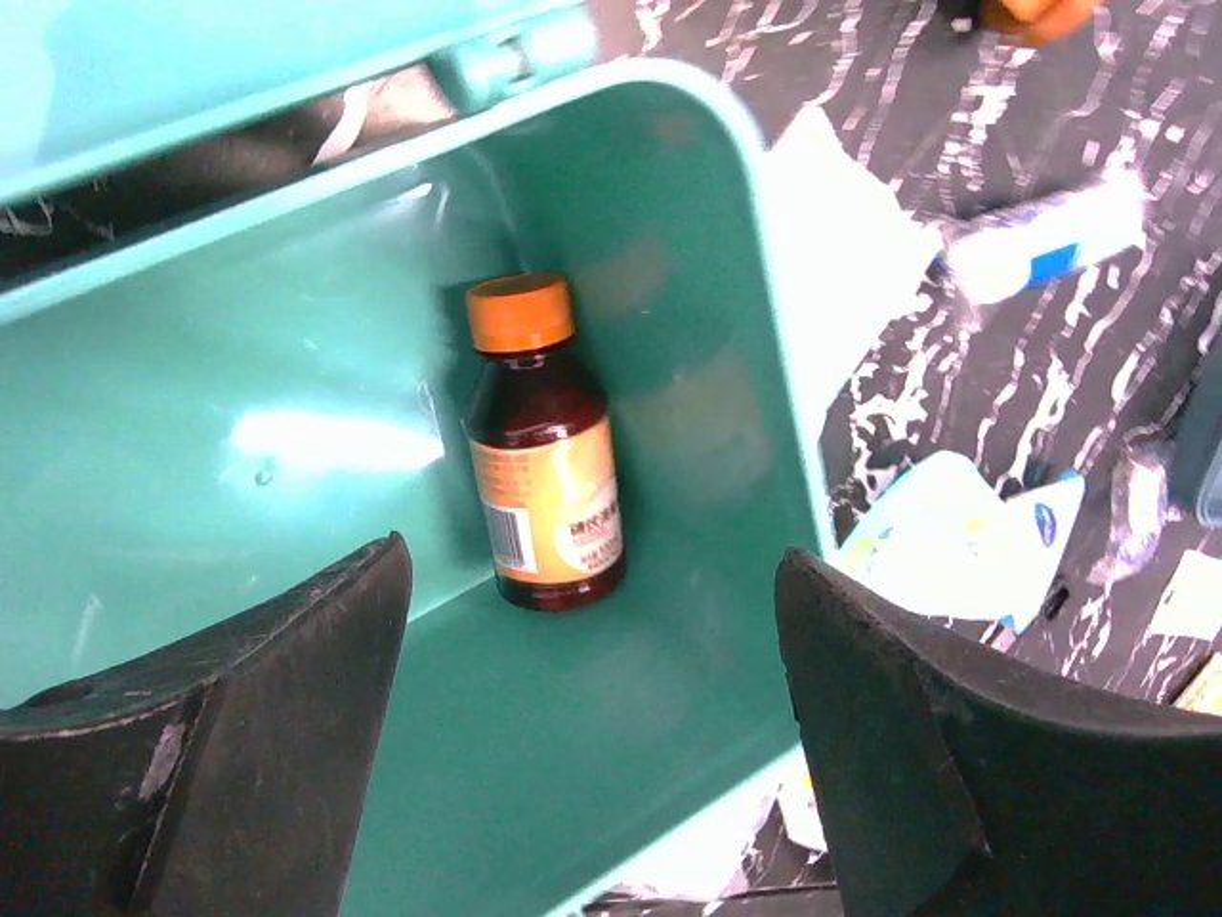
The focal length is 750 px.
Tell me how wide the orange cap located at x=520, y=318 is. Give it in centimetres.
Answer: 2.9 cm
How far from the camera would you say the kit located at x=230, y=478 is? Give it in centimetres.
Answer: 22.0 cm
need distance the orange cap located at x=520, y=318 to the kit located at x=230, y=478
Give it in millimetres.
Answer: 99 mm
